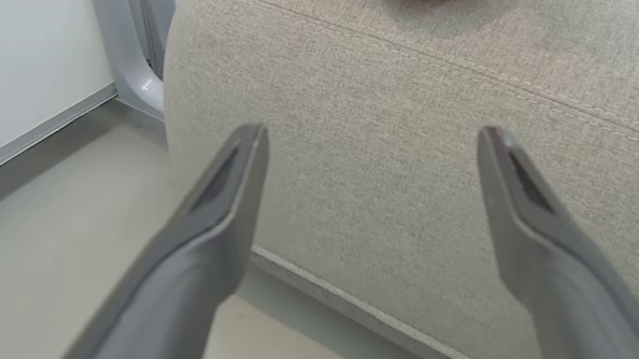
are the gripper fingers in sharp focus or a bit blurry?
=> a bit blurry
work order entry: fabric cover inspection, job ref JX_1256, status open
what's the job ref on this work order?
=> JX_1256
Estimate how far from the lens the spot at pixel x=235, y=333 is. Reply in plain English.
=> It's about 55.0 cm away.
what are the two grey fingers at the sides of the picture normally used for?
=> gripping and picking things up
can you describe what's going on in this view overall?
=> two grey gripper fingers are open in front of a large piece covered in beige woven fabric, with a seam running across its upper part. there's a smooth pale floor below and to the left, plus a curved grey piece and a white panel in the top left. a bit of something reddish just peeks in at the top edge.
So how far away from us is the point at x=637, y=99 in this picture? Reply in plain English.
=> It's roughly 27.3 cm from the lens.
